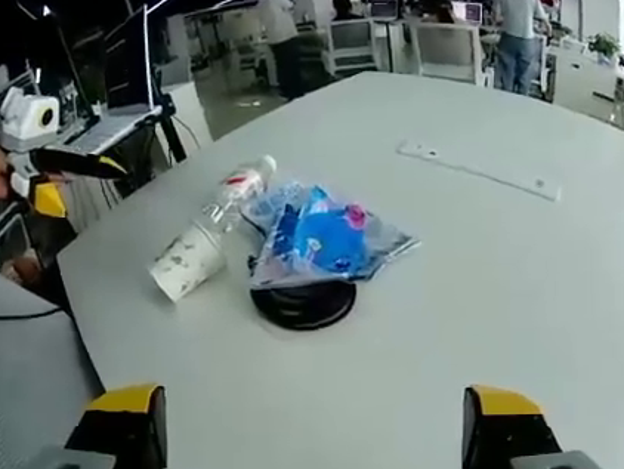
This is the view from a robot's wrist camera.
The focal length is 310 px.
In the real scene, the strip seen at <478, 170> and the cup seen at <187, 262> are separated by 45.1 cm, point to point.
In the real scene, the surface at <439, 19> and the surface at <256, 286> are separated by 225.1 cm, point to point.
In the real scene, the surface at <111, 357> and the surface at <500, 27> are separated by 297.2 cm, point to point.
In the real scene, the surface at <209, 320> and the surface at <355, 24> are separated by 290.7 cm, point to point.
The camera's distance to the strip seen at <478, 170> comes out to 45.3 cm.
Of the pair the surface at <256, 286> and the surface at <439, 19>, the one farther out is the surface at <439, 19>.
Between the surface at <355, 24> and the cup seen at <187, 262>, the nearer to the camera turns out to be the cup seen at <187, 262>.
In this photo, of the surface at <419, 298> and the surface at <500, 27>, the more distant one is the surface at <500, 27>.
